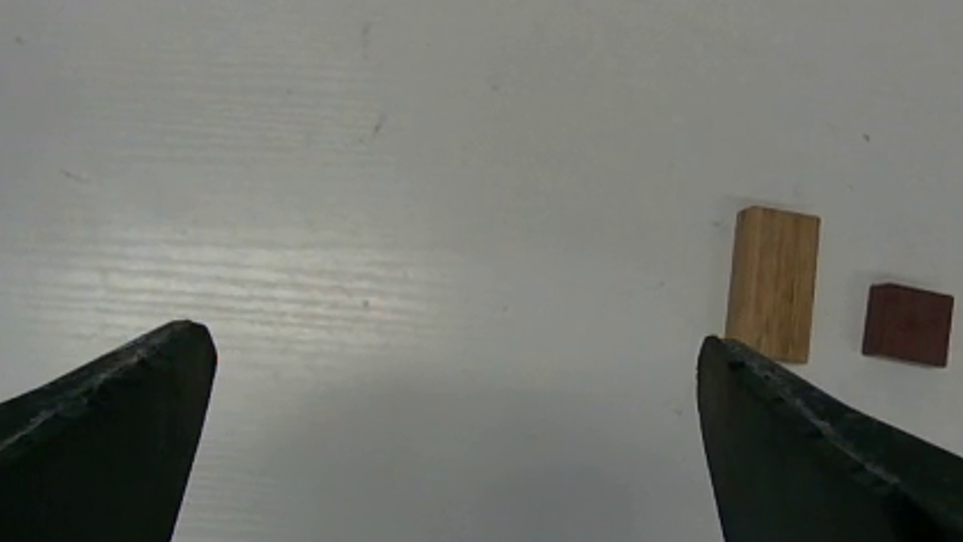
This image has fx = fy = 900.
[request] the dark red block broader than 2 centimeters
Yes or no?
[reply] yes
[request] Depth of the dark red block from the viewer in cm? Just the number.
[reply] 35.7
